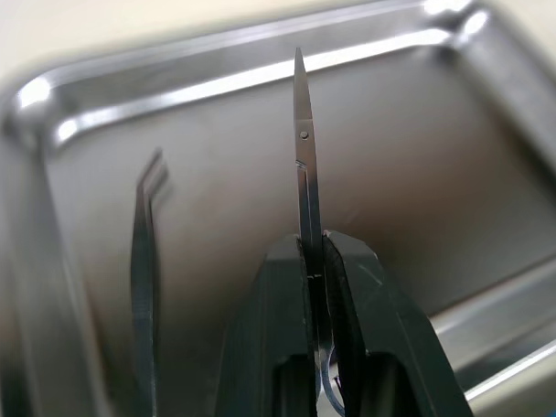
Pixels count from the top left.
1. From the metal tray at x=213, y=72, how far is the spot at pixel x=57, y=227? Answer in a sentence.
From the metal tray at x=213, y=72 to the spot at pixel x=57, y=227 it is 12.1 centimetres.
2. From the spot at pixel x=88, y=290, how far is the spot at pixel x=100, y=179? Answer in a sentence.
From the spot at pixel x=88, y=290 to the spot at pixel x=100, y=179 it is 5.9 centimetres.
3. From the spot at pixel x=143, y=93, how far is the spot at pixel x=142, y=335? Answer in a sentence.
From the spot at pixel x=143, y=93 to the spot at pixel x=142, y=335 it is 13.2 centimetres.
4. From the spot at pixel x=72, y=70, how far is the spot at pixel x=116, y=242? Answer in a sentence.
From the spot at pixel x=72, y=70 to the spot at pixel x=116, y=242 it is 11.9 centimetres.
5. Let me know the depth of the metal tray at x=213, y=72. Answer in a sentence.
Along the camera's viewing axis, the metal tray at x=213, y=72 is 21.4 centimetres out.
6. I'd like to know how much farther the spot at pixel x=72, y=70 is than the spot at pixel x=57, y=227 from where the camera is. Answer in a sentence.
The depth offset of the spot at pixel x=72, y=70 relative to the spot at pixel x=57, y=227 is 4.4 centimetres.
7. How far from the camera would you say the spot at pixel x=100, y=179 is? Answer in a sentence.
The spot at pixel x=100, y=179 appears at a camera distance of 18.6 centimetres.
